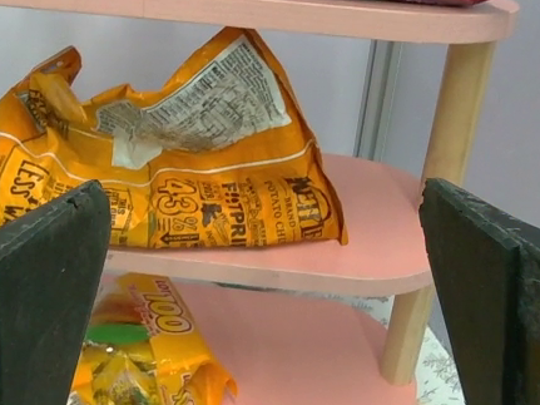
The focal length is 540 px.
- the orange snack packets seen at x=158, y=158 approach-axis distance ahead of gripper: 14.2 centimeters
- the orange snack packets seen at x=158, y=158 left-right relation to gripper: left
